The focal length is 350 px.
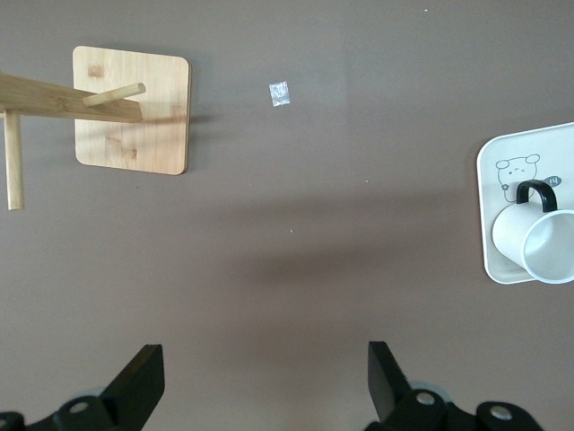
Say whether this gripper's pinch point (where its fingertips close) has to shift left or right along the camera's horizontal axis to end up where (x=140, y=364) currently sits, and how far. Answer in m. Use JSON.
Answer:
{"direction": "left", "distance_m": 0.046}

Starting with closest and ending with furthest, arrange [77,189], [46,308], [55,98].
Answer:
[55,98] → [77,189] → [46,308]

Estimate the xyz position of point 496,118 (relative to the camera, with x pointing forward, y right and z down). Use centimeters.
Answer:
(47.1, 28.2, -13.7)

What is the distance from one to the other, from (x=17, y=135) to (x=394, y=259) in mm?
467

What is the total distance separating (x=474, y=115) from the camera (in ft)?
1.545

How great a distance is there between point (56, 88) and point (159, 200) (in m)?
0.221

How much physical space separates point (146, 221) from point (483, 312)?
536 millimetres

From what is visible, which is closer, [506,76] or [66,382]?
[506,76]

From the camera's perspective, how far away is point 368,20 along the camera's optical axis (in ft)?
1.479

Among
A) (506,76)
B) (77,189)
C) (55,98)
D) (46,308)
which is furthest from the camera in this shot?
(46,308)

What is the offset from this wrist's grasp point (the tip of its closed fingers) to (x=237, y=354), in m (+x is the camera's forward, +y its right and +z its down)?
(0.405, -0.076, 0.159)

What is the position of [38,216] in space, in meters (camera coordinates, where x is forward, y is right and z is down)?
(0.534, -0.390, -0.004)

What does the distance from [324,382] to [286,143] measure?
39.0cm

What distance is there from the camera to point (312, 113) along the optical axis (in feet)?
1.575

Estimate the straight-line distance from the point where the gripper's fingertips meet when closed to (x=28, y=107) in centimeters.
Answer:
28.8

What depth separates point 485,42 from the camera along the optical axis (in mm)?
450

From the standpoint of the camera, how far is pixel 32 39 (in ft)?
1.559

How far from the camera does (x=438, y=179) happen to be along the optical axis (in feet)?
1.615

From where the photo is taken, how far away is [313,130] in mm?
485

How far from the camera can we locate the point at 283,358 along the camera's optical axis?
0.567 m

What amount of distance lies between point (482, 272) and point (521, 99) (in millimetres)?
249

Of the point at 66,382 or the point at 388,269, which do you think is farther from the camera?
the point at 66,382

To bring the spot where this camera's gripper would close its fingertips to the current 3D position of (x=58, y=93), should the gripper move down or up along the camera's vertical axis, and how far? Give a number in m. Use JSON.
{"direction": "up", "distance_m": 0.180}

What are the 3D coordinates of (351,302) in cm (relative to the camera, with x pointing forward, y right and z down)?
(54.0, 9.5, 12.8)

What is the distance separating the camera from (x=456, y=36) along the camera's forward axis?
1.477ft

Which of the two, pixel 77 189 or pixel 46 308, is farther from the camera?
pixel 46 308

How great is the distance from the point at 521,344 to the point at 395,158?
36.0cm
